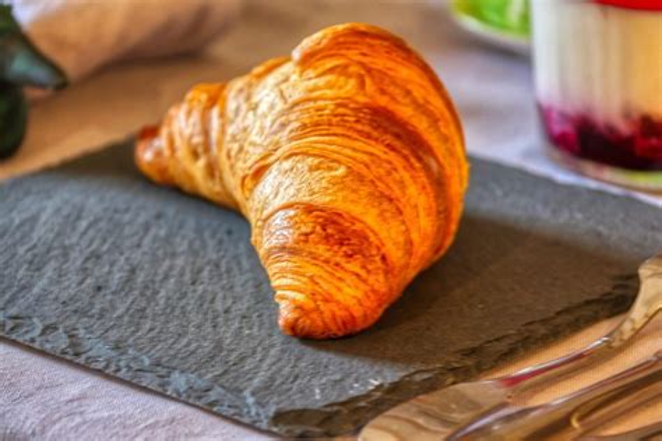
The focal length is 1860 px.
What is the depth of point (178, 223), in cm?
72.5
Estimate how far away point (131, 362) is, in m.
0.608
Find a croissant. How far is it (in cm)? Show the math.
Position in the image: (326, 172)
Opposite edges: (197, 85), (443, 253)
Size in the image = √((443 - 197)² + (253 - 85)²) = 298 px
Real size ≈ 10.5 cm
Depth = focal length × real size / size in the image = 1860 × 10.5 / 298 = 65.5 cm
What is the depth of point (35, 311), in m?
0.644
